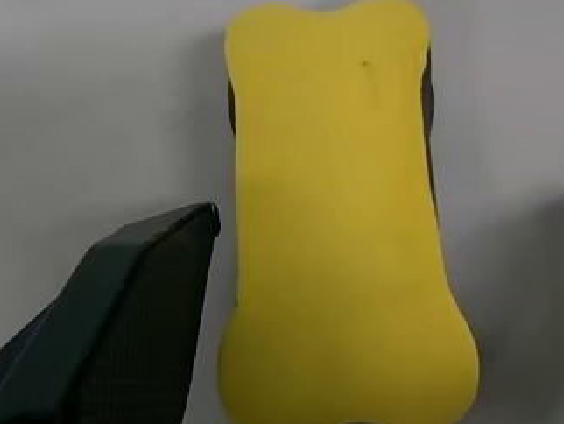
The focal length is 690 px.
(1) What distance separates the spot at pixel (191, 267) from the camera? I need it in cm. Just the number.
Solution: 9.2
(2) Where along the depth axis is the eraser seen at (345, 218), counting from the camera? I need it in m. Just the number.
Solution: 0.097
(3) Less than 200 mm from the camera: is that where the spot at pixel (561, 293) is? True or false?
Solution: true
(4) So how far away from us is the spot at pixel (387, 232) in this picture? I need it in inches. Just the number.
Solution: 3.8
